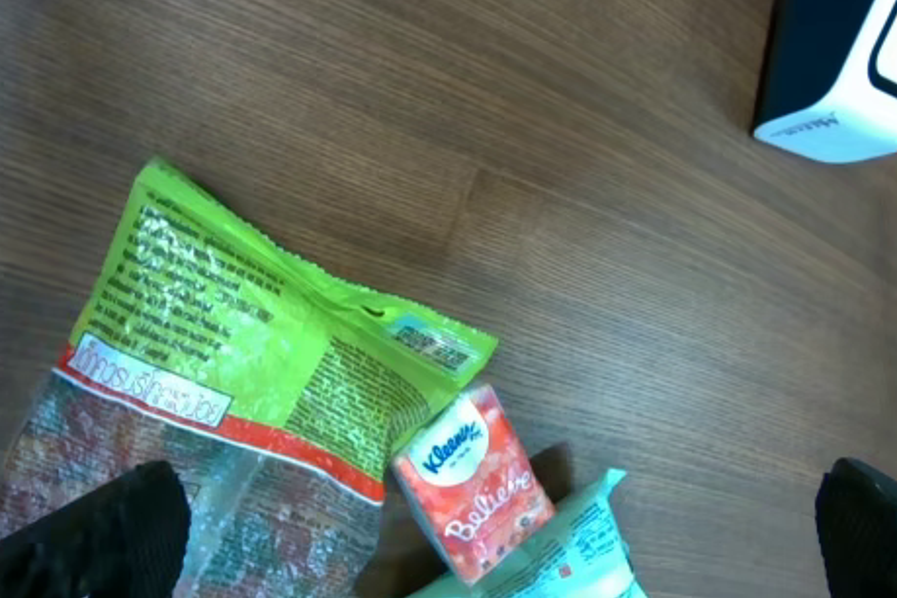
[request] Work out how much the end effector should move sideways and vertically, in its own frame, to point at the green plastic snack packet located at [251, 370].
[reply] Left: 8.3 centimetres; down: 4.9 centimetres.
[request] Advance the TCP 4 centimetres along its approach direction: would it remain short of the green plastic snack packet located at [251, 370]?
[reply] Yes.
